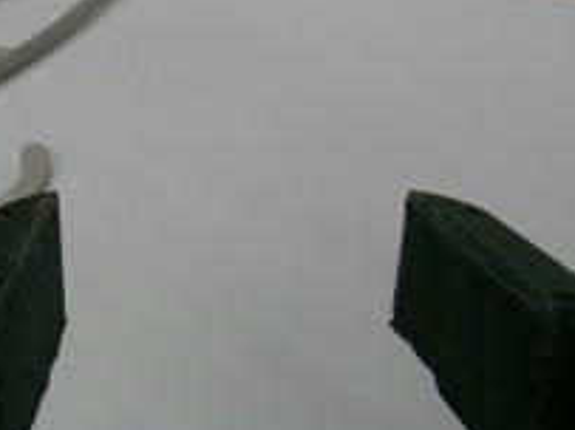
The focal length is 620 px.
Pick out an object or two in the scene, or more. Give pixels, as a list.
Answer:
- hanger (7, 57)

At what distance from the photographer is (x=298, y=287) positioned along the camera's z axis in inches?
8.94

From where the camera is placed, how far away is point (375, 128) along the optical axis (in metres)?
0.289

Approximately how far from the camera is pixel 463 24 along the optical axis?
1.157 feet

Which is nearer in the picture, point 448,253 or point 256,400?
point 448,253

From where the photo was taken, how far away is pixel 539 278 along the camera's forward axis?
3.18 inches

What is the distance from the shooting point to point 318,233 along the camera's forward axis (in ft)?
0.804

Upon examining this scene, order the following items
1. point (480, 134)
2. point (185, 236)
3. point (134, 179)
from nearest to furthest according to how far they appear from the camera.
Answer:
point (185, 236), point (134, 179), point (480, 134)

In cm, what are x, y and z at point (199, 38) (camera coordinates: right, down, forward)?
(-4.9, -9.8, 33.5)

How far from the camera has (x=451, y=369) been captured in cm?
9.4

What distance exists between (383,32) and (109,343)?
0.753 ft

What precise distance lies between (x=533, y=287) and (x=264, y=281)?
0.505 ft

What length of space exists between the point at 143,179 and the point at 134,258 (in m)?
0.044

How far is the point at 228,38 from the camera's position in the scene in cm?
33.6

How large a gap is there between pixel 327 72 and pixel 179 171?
0.101m

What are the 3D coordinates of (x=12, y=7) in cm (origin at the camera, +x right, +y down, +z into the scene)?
(-16.9, -12.9, 35.4)

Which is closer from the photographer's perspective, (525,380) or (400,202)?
(525,380)

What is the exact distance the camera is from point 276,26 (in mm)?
347
